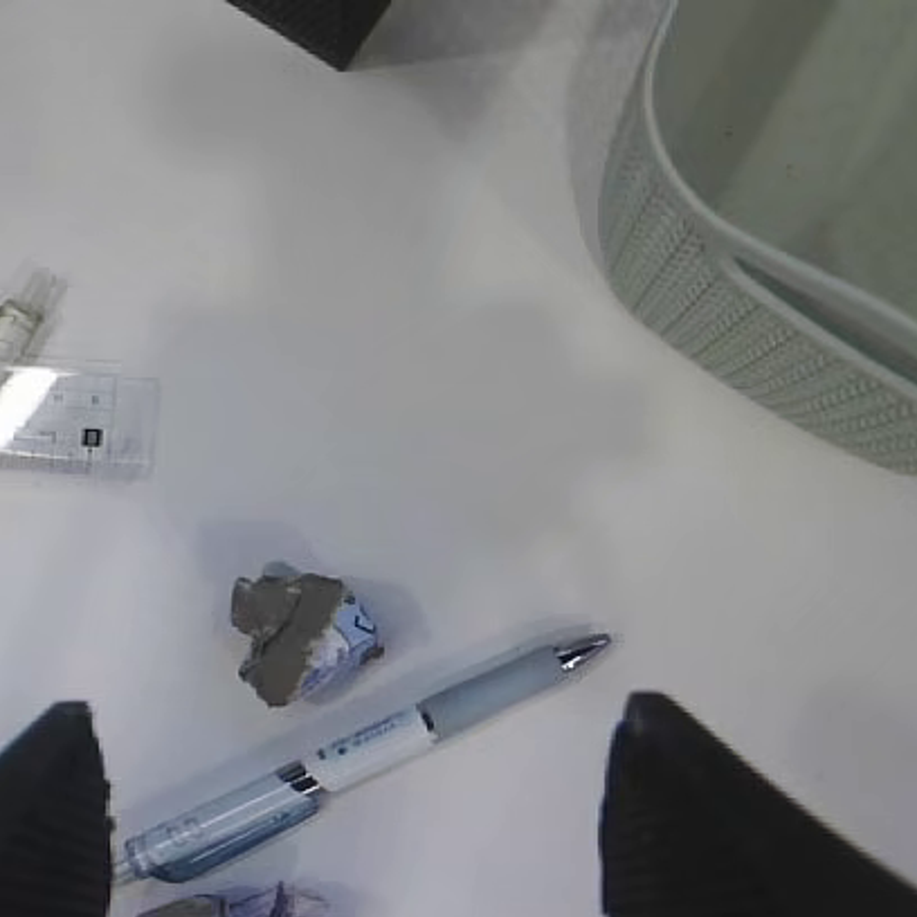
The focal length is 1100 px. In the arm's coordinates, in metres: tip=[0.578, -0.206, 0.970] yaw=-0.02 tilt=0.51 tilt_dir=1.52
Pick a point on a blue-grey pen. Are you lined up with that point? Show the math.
Blue-grey pen: pixel (223, 830)
Spot straight below the gripper: (327, 650)
Offset right in the picture ≈ -0.027 m
Offset up in the picture ≈ -0.046 m
Picture right, in the arm's axes = (cos(yaw), sin(yaw)) = (cos(-0.02), sin(-0.02)) = (1.000, -0.020)
Picture up, in the arm's axes = (-sin(yaw), cos(yaw)) = (0.020, 1.000)
Move = offset right × picture right + offset up × picture up = -0.027 × (1.000, -0.020) + (-0.046) × (0.020, 1.000) = (-0.028, -0.045) m
Goal = tip + move = (0.578, -0.206) + (-0.028, -0.045) = (0.550, -0.251) m
Distance to move = √((-0.028)² + (-0.045)²) = 0.053 m
Lined up (within 0.02 m)? 0.053 ≥ 0.02, so no
